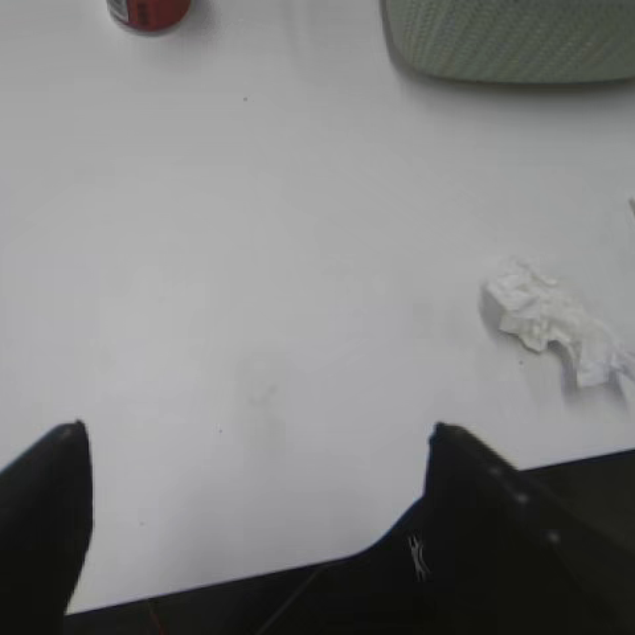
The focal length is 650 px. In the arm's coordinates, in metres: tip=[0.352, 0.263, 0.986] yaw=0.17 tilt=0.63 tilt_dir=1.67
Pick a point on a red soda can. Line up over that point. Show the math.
Red soda can: at (151, 19)
Where the gripper would land: (230, 479)
Offset right in the picture ≈ -0.054 m
Offset up in the picture ≈ 0.283 m
Picture right, in the arm's axes = (cos(yaw), sin(yaw)) = (cos(0.17), sin(0.17)) = (0.986, 0.169)
Picture up, in the arm's axes = (-sin(yaw), cos(yaw)) = (-0.169, 0.986)
Move = offset right × picture right + offset up × picture up = -0.054 × (0.986, 0.169) + 0.283 × (-0.169, 0.986) = (-0.101, 0.270) m
Target = tip + move = (0.352, 0.263) + (-0.101, 0.270) = (0.251, 0.533) m
Length of the move = √((-0.101)² + 0.270²) = 0.288 m
Already lined up (within 0.02 m)? 0.288 ≥ 0.02, so no
